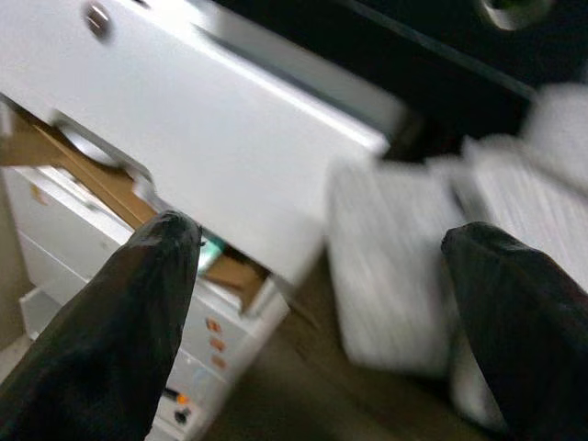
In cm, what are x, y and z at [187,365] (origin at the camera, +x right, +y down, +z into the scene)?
(-16.1, 22.6, 56.7)

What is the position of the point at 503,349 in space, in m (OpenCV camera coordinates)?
(0.043, 0.027, 0.076)

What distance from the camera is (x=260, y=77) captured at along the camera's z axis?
0.230m

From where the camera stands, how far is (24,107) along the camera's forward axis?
0.346m

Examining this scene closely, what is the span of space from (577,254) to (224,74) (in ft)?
0.685

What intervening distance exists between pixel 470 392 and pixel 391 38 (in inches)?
6.03

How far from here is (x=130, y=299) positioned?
6.1 cm

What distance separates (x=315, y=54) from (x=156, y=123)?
14.5 centimetres

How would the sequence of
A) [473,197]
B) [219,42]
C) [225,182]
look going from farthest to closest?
1. [225,182]
2. [219,42]
3. [473,197]

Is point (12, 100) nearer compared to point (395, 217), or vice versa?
point (395, 217)

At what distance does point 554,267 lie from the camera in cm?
7.1

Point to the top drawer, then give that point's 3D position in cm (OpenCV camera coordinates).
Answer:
(202, 139), at (-6.7, -5.9, 27.4)

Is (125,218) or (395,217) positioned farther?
(125,218)

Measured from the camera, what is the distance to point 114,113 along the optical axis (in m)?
0.299

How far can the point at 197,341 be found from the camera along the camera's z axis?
505 millimetres

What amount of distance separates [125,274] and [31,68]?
1.114 ft

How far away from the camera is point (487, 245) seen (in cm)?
8.2

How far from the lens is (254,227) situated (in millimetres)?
304
